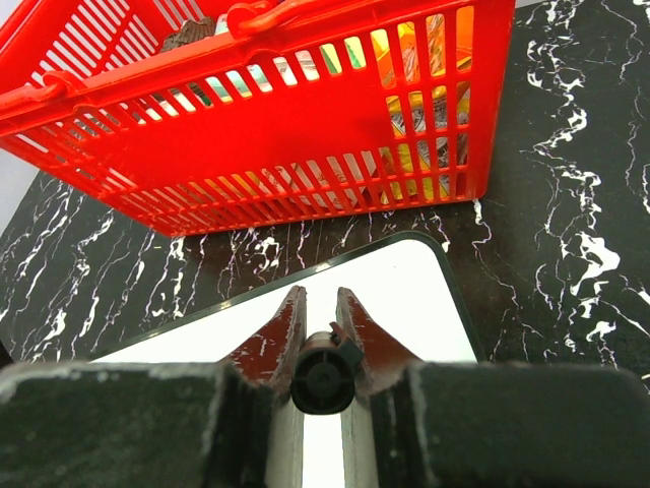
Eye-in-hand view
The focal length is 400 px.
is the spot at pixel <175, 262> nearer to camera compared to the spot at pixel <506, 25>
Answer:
no
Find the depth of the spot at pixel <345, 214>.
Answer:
~411mm
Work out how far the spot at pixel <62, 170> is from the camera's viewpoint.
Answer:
~366mm
